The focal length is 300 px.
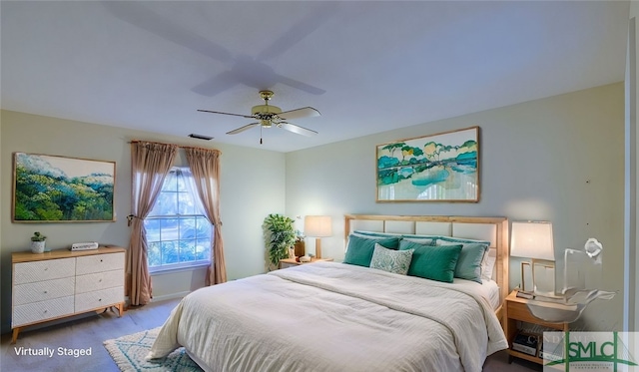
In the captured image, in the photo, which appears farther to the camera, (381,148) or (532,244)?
(381,148)

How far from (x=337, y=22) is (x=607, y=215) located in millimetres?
2805

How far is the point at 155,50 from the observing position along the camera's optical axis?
2062mm

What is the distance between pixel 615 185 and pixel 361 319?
2.48 m

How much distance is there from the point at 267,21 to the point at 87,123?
11.2ft

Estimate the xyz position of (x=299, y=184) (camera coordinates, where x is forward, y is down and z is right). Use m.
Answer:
(5.71, -0.04, -0.39)

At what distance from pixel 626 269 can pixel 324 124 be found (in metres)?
3.07

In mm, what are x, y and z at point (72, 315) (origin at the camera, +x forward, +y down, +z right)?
(3490, 1495, -2846)

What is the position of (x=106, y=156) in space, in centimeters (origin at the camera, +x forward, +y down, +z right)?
(402, -40, -283)

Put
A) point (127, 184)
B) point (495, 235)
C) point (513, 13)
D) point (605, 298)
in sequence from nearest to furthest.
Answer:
1. point (513, 13)
2. point (605, 298)
3. point (495, 235)
4. point (127, 184)

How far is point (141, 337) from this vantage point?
3.17 metres

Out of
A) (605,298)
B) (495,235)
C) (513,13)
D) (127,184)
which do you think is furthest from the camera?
(127,184)

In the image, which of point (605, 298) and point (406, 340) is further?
point (605, 298)

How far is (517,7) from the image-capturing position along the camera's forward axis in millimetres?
1635

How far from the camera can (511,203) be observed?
319 cm

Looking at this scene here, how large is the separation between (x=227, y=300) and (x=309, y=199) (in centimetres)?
319

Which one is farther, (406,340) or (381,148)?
(381,148)

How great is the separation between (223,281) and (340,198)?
2295 millimetres

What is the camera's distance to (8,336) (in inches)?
127

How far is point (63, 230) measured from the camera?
3701 millimetres

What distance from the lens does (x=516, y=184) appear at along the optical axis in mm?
3162

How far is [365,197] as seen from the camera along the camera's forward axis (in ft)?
15.0

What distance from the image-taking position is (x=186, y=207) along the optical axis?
4.84m
